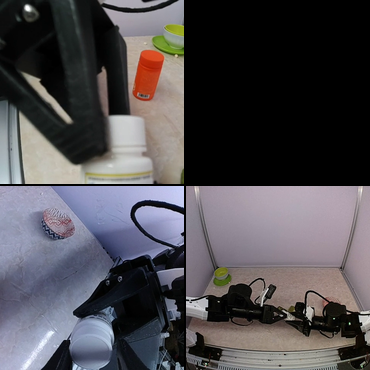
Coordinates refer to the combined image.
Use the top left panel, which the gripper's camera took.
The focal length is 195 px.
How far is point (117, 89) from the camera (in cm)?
11.4
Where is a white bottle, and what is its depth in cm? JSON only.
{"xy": [119, 161], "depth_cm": 7.3}
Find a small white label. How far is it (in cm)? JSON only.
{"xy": [143, 95], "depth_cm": 44.3}
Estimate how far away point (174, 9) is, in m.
0.818
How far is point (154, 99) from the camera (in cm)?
46.1
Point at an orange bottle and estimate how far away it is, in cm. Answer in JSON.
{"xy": [147, 74], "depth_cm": 40.6}
